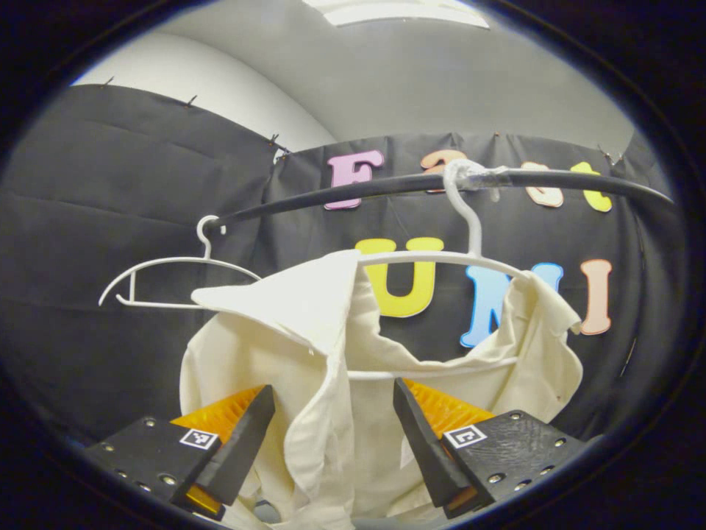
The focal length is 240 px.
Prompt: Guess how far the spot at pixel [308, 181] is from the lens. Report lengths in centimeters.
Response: 111.3 cm

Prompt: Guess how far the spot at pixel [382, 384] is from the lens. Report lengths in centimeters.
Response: 16.1 cm

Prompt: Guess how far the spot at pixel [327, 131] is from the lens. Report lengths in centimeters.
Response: 245.6 cm

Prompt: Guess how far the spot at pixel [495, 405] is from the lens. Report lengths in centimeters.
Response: 18.3 cm

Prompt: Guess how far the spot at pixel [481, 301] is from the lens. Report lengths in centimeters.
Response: 66.1 cm

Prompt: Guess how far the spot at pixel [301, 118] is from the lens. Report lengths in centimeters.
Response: 203.1 cm

